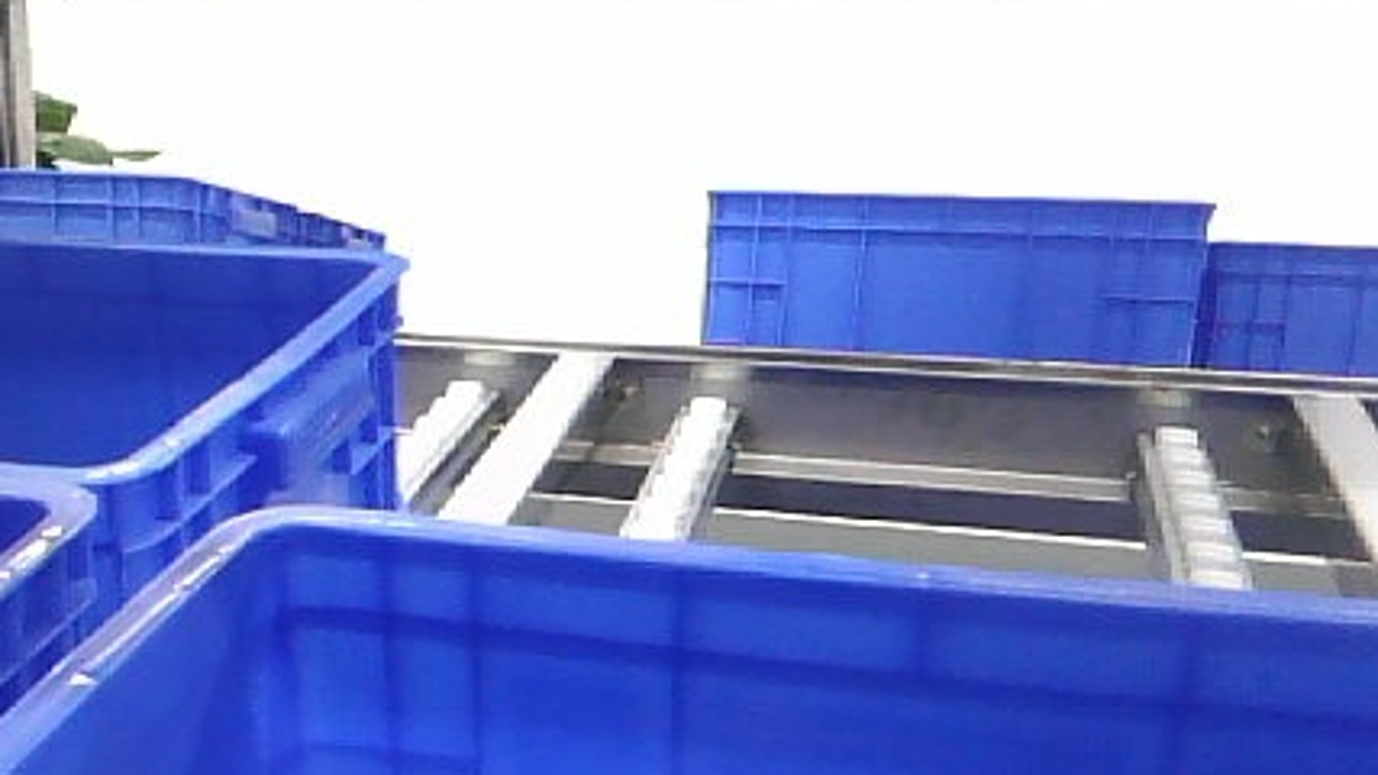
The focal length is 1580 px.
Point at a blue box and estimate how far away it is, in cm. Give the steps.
Position in the image: (811, 269)
Endpoints: (709, 269), (1200, 285)
Apparent size = √((1200 - 709)² + (285 - 269)²) = 491 px
Real size ≈ 34.5 cm
Distance from the camera = focal length · real size / apparent size = 1580 · 34.5 / 491 = 111.0 cm
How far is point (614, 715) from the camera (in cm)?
47.6
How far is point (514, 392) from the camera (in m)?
1.23
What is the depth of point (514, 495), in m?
0.97
